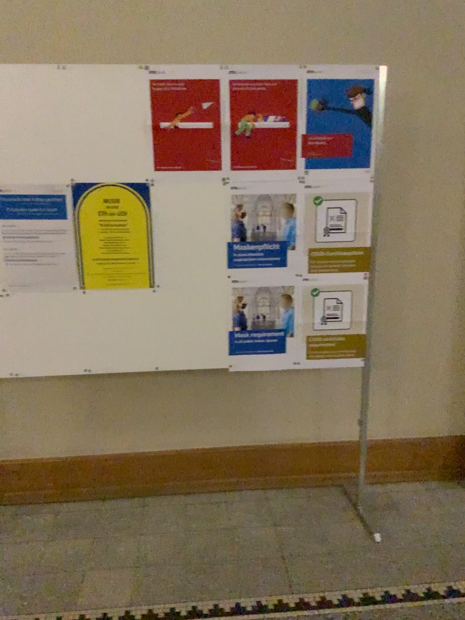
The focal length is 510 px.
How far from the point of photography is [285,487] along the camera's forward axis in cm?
258

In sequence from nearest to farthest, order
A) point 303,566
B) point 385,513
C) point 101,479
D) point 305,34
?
point 303,566
point 305,34
point 385,513
point 101,479

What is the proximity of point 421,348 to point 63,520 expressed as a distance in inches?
74.5

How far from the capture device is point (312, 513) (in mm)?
2377

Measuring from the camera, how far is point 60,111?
1.91 metres

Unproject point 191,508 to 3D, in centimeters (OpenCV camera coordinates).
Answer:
(-19, 97, 242)

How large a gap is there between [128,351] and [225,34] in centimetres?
140

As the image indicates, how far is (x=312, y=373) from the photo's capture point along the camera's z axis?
2494mm

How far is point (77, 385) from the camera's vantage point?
96.3 inches

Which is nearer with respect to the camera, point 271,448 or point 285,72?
point 285,72

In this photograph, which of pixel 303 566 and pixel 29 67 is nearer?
pixel 29 67

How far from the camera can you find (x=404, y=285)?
2469 millimetres

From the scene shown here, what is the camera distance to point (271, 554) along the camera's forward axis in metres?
2.11

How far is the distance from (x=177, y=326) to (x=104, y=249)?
43 centimetres

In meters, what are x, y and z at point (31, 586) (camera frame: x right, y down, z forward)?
(-0.77, 1.09, 1.97)

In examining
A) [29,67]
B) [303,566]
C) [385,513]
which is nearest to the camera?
[29,67]

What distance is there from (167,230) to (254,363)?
26.5 inches

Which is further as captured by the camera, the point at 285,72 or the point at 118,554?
the point at 118,554

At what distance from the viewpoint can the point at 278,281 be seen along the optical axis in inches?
83.8

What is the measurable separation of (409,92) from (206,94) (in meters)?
0.96

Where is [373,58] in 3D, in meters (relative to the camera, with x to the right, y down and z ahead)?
(0.61, -1.06, 2.22)

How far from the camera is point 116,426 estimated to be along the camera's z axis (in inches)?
98.4

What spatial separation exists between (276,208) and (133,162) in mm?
587
